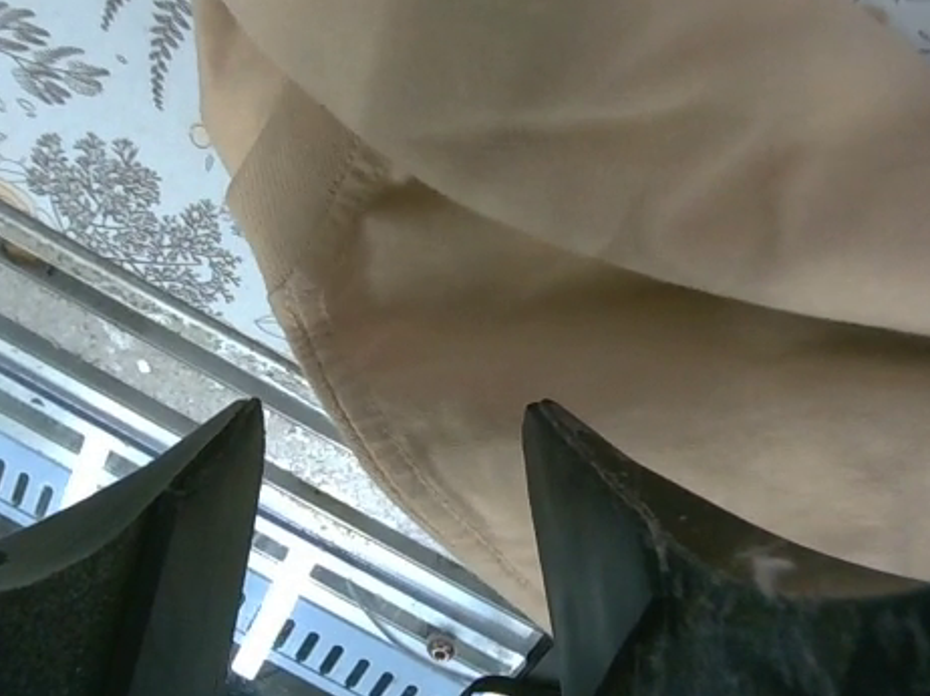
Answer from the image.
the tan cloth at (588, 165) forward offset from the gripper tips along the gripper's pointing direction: 32 mm
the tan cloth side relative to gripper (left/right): right
